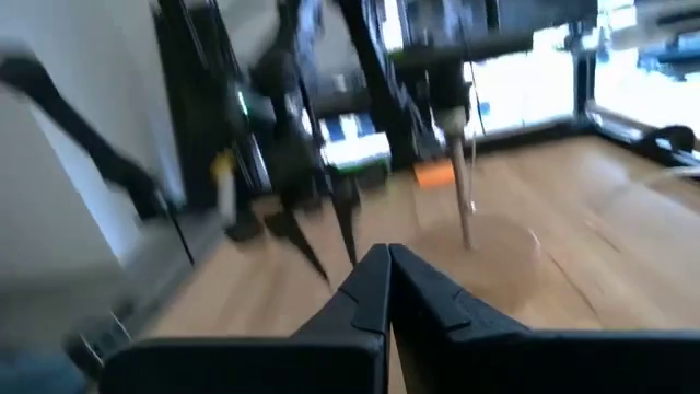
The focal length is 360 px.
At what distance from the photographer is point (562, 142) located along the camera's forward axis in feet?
2.239

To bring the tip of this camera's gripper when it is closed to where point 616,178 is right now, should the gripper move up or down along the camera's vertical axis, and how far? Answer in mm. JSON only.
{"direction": "up", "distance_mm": 46}

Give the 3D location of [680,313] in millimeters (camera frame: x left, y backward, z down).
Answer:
(-268, -290, 95)

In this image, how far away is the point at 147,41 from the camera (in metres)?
2.863

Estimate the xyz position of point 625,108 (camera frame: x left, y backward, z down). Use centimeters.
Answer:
(-63.6, -82.9, -21.1)

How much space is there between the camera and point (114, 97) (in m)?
2.699

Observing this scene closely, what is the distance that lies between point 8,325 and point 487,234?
9.706 feet

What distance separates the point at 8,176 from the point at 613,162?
3.131 m

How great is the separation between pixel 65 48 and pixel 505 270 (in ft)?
10.214

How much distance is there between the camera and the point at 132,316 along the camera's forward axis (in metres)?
0.453

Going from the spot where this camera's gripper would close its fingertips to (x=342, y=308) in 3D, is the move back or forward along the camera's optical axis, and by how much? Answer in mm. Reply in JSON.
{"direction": "back", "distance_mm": 43}

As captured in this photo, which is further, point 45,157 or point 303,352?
point 45,157

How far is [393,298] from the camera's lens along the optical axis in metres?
0.086

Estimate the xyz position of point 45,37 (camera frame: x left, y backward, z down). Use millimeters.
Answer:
(1991, -2245, -1025)

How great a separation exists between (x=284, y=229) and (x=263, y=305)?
13.8cm

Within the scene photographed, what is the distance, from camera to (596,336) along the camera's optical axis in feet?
0.114

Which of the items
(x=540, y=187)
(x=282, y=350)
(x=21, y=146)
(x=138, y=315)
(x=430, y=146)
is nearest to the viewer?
(x=282, y=350)

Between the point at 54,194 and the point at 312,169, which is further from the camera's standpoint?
the point at 54,194

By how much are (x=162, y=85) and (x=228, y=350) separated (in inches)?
138.26

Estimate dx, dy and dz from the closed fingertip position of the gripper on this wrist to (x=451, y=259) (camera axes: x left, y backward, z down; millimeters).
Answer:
(-97, -290, 51)

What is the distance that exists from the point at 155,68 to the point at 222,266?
119.84 inches

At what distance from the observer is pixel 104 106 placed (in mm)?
2605

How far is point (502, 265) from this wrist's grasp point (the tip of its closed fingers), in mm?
298

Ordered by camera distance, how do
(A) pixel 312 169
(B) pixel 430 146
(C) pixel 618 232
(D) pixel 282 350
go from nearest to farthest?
(D) pixel 282 350 < (A) pixel 312 169 < (C) pixel 618 232 < (B) pixel 430 146

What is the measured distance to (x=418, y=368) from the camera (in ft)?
0.240

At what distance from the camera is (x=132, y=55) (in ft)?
9.442
